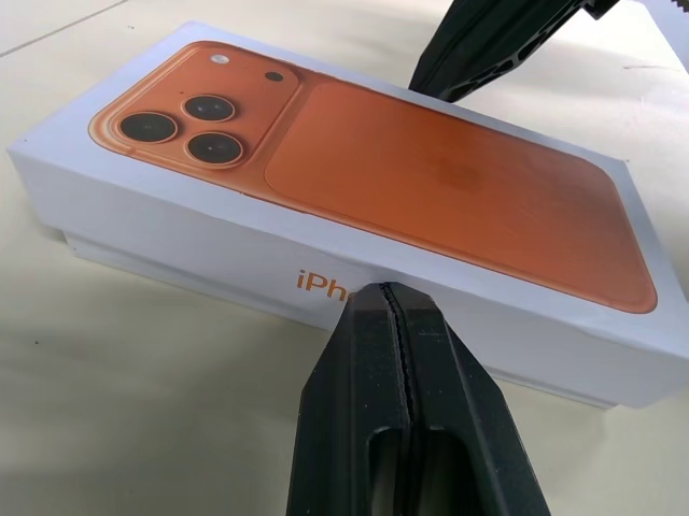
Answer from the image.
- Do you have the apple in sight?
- No
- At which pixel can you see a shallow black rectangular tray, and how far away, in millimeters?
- This photo doesn't show any shallow black rectangular tray.
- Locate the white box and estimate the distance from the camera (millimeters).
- (120, 257), 119 mm
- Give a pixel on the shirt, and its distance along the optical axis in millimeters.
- I don't see any shirt in this image.
